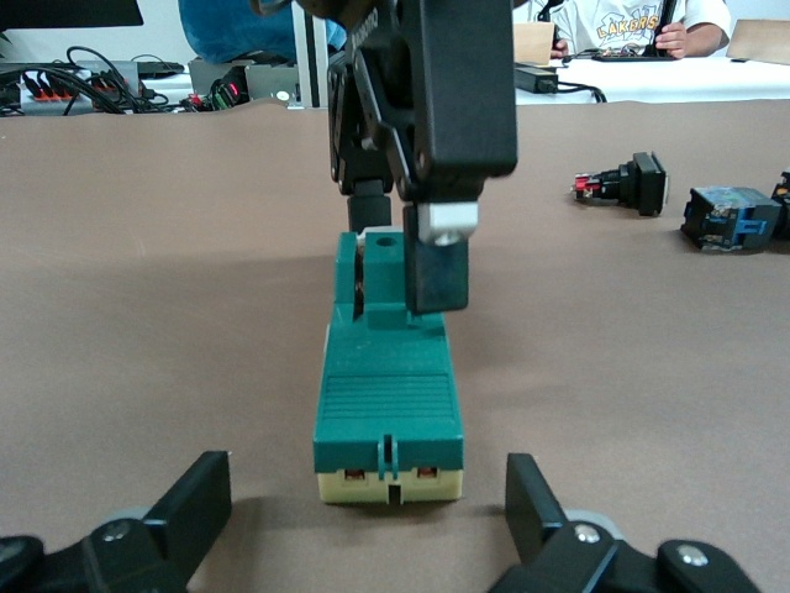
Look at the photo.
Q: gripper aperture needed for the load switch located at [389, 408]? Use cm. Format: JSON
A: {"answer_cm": 4.2}
